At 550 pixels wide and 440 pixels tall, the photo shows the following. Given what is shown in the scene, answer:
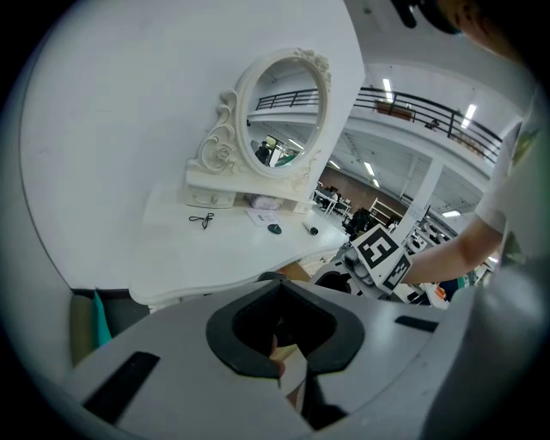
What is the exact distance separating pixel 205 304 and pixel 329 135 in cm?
97.2

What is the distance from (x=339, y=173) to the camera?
4486 mm

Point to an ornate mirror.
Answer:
(283,116)

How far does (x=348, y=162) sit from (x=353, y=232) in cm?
254.3

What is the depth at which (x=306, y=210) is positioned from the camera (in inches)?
32.15

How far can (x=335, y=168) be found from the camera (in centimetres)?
446.3

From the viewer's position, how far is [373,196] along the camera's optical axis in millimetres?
4012

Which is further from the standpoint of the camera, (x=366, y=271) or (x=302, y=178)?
(x=302, y=178)

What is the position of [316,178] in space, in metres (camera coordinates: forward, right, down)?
(0.891, 0.287, -0.291)

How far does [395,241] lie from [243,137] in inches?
21.86

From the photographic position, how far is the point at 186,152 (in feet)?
1.287

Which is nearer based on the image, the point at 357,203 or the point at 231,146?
the point at 231,146

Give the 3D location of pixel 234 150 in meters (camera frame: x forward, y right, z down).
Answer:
(0.472, -0.171, -0.272)

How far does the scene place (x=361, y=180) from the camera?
4160 millimetres

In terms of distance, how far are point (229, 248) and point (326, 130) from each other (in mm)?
841

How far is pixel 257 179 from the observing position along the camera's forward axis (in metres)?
0.609

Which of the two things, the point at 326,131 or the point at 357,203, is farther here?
the point at 357,203

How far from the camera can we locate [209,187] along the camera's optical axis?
1.251 ft
